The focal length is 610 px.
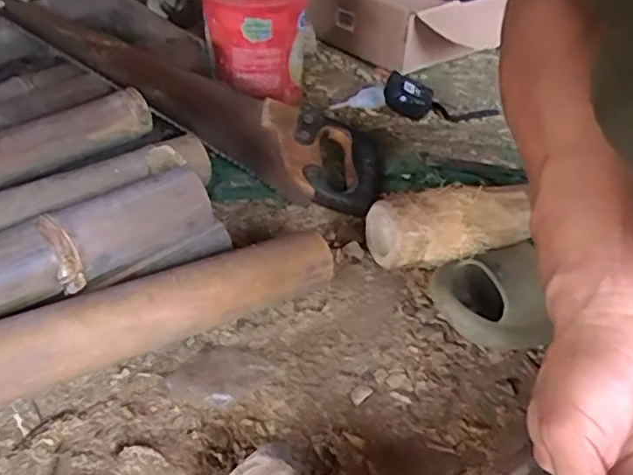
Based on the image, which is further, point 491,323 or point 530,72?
point 491,323

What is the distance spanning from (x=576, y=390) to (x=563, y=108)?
15.9 centimetres

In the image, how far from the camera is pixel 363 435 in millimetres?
485

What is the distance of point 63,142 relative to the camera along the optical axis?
0.56m

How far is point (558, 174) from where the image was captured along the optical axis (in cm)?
33.1

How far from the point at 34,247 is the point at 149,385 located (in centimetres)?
14.4

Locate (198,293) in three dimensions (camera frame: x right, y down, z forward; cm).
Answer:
(-9.4, 4.5, 48.0)

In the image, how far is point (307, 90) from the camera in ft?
2.97

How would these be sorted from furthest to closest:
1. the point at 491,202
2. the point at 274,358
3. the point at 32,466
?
the point at 491,202 > the point at 274,358 > the point at 32,466

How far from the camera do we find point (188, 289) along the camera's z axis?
0.48 m

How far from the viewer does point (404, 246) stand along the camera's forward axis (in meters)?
0.58

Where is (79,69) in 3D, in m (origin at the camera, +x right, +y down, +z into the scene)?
(-0.277, -0.196, 0.702)

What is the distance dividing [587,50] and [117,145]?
0.43 metres

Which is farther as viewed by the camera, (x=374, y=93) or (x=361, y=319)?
(x=374, y=93)

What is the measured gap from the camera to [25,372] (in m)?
0.40

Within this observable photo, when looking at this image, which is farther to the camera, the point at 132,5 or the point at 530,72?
the point at 132,5

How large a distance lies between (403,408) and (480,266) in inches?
6.44

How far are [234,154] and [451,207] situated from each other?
245mm

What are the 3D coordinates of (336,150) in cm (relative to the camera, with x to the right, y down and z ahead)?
(2.3, -10.3, 72.7)

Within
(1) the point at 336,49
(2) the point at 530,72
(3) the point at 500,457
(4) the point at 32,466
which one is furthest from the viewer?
(1) the point at 336,49

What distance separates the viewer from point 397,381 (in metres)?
0.52

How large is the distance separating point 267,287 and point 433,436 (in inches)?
7.13

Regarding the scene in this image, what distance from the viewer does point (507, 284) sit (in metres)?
0.55
